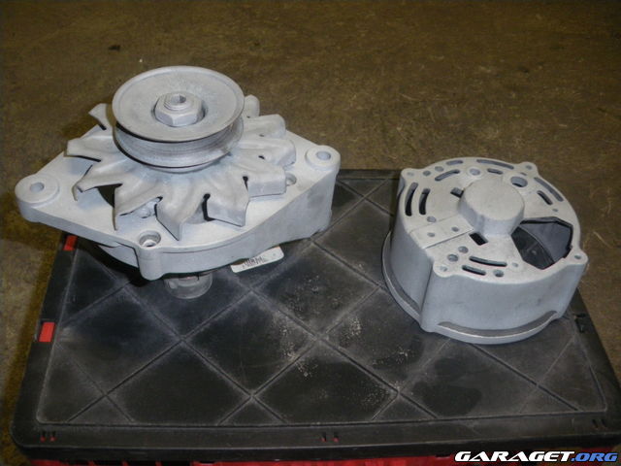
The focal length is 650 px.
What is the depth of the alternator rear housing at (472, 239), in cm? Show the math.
Opposite edges: (381, 257), (588, 257)
Actual size ≈ 14.7 cm
Apparent size = 588 - 381 = 207 px
Depth = focal length × actual size / apparent size = 650 × 14.7 / 207 = 46.2 cm
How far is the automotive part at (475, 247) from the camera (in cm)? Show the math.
Opposite edges: (381, 255), (587, 256)
Actual size ≈ 14.7 cm
Apparent size = √((587 - 381)² + (256 - 255)²) = 206 px
Depth = focal length × actual size / apparent size = 650 × 14.7 / 206 = 46.4 cm
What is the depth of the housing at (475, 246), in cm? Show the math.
Opposite edges: (382, 257), (588, 258)
Actual size ≈ 14.7 cm
Apparent size = √((588 - 382)² + (258 - 257)²) = 206 px
Depth = focal length × actual size / apparent size = 650 × 14.7 / 206 = 46.4 cm
